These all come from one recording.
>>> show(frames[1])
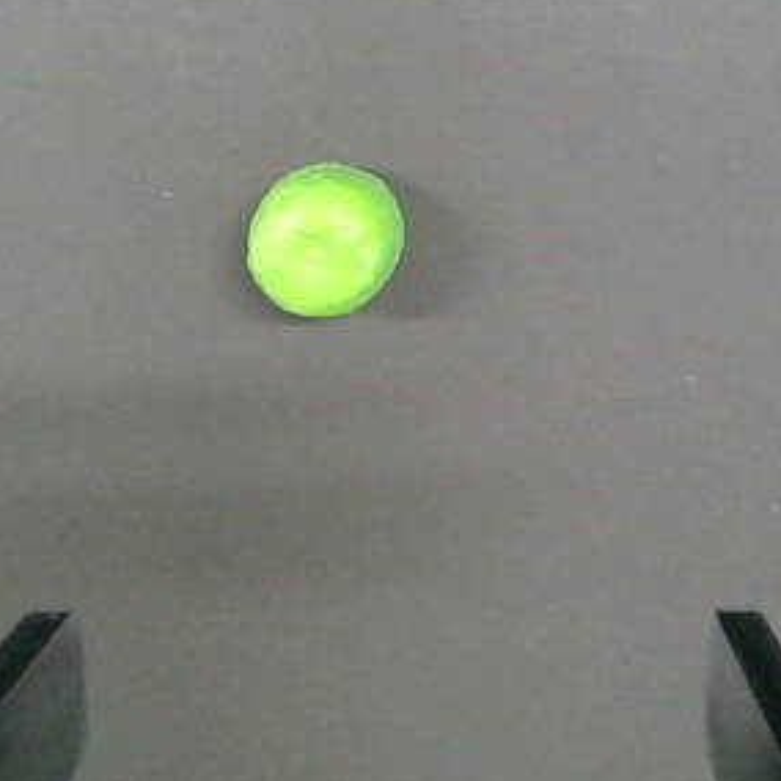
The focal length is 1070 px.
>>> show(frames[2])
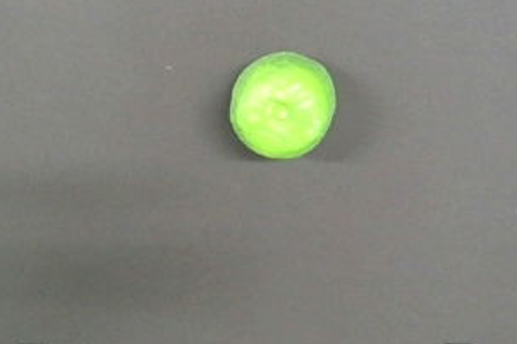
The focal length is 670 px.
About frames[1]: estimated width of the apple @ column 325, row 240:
0.072m
